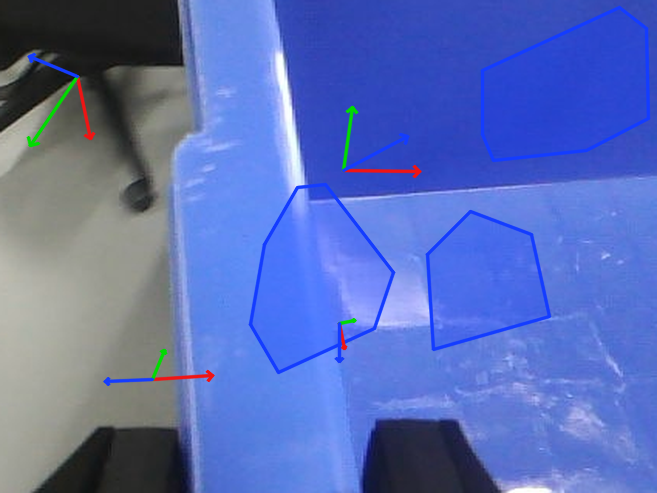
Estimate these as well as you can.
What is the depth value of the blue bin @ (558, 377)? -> 0.287 metres
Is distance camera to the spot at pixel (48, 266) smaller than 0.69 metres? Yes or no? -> no
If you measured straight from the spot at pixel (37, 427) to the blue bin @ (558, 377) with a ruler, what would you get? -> 1.136 metres
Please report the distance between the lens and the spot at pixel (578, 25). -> 0.275 metres
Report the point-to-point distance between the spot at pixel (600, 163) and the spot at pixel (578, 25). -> 0.063 metres
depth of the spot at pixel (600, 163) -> 0.317 metres
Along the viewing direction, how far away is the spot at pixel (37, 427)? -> 1.241 metres
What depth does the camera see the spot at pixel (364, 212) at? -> 0.338 metres
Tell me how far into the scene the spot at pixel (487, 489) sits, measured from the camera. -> 0.092 metres
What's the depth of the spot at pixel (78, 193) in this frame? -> 1.577 metres
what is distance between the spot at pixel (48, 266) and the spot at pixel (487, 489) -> 1.397 metres
